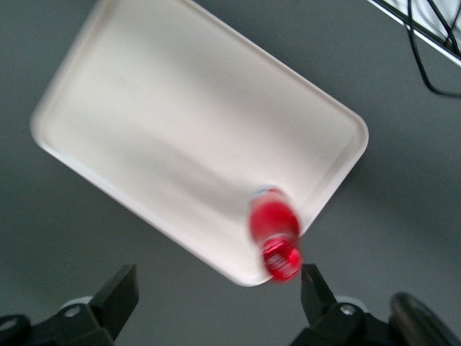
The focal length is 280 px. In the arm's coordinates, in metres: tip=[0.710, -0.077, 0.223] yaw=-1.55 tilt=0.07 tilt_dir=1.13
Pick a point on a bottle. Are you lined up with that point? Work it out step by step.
Bottle: at (275, 235)
Going straight down, the gripper lands at: (237, 196)
Offset right in the picture ≈ 0.040 m
Offset up in the picture ≈ -0.007 m
Picture right, in the arm's axes = (cos(yaw), sin(yaw)) = (cos(-1.55), sin(-1.55)) = (0.021, -1.000)
Picture up, in the arm's axes = (-sin(yaw), cos(yaw)) = (1.000, 0.021)
Move = offset right × picture right + offset up × picture up = 0.040 × (0.021, -1.000) + (-0.007) × (1.000, 0.021) = (-0.006, -0.040) m
Goal = tip + move = (0.710, -0.077) + (-0.006, -0.040) = (0.704, -0.117) m
Distance to move = √((-0.006)² + (-0.040)²) = 0.040 m
Lined up (within 0.02 m)? 0.040 ≥ 0.02, so no
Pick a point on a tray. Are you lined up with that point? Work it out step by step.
Tray: at (166, 122)
Going straight down, the gripper lands at: (237, 196)
Offset right in the picture ≈ -0.094 m
Offset up in the picture ≈ 0.102 m
Picture right, in the arm's axes = (cos(yaw), sin(yaw)) = (cos(-1.55), sin(-1.55)) = (0.021, -1.000)
Picture up, in the arm's axes = (-sin(yaw), cos(yaw)) = (1.000, 0.021)
Move = offset right × picture right + offset up × picture up = -0.094 × (0.021, -1.000) + 0.102 × (1.000, 0.021) = (0.100, 0.096) m
Goal = tip + move = (0.710, -0.077) + (0.100, 0.096) = (0.810, 0.019) m
Distance to move = √(0.100² + 0.096²) = 0.139 m
Lined up (within 0.02 m)? 0.139 ≥ 0.02, so no
